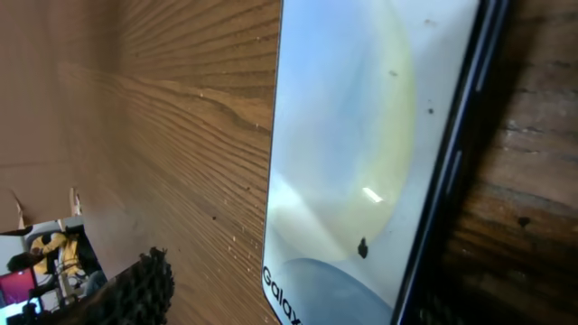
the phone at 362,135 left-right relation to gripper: Right.
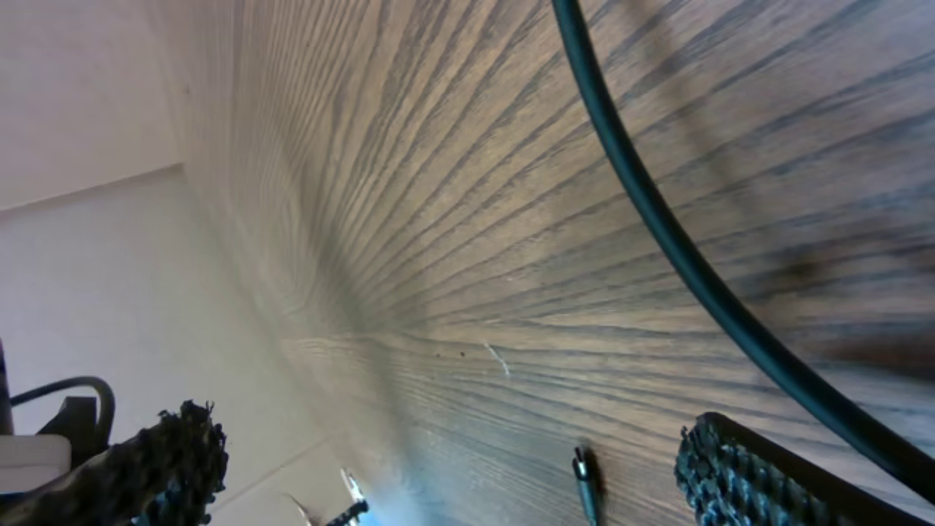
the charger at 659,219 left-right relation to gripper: Right.
